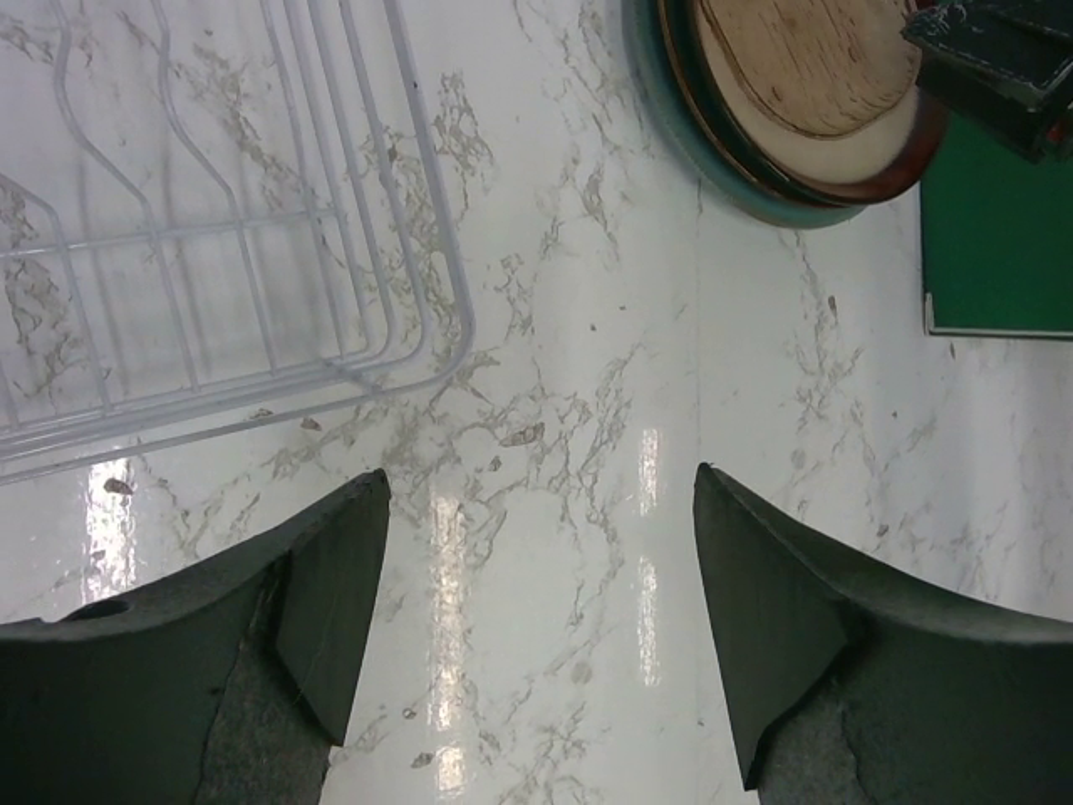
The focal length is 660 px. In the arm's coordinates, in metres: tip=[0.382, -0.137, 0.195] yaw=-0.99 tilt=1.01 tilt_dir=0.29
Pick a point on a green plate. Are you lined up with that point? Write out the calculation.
Green plate: pixel (642, 29)
Going straight down, the gripper lands at: (386, 466)
Offset right in the image ≈ 0.126 m
Offset up in the image ≈ 0.233 m
Image right, in the arm's axes = (cos(yaw), sin(yaw)) = (cos(-0.99), sin(-0.99)) = (0.549, -0.836)
Image up, in the arm's axes = (-sin(yaw), cos(yaw)) = (0.836, 0.549)
Move = offset right · image right + offset up · image up = 0.126 · (0.549, -0.836) + 0.233 · (0.836, 0.549) = (0.264, 0.023) m
Goal = tip + move = (0.382, -0.137) + (0.264, 0.023) = (0.646, -0.114) m
Length of the move = √(0.264² + 0.023²) = 0.265 m
Lined up (within 0.02 m)? 0.265 ≥ 0.02, so no
